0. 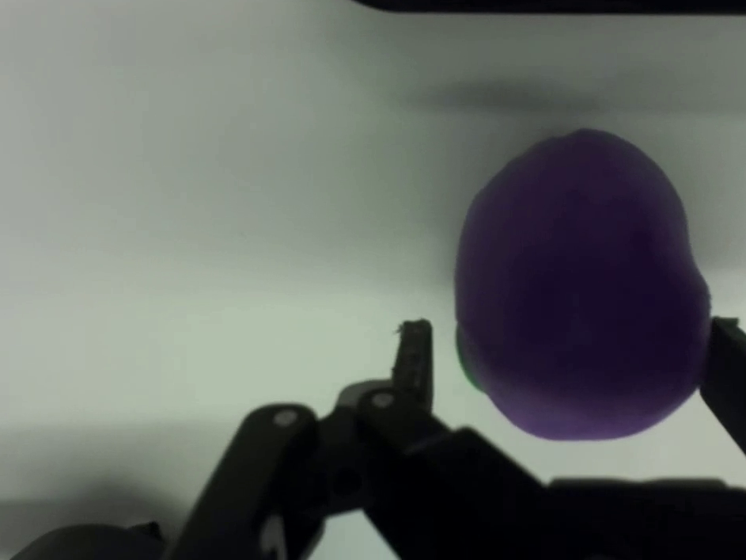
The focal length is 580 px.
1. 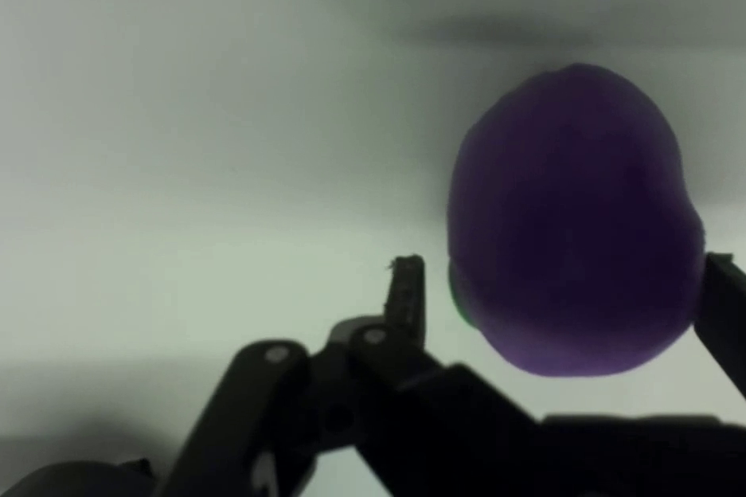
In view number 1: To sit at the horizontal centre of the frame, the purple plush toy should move left.
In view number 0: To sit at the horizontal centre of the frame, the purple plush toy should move left.
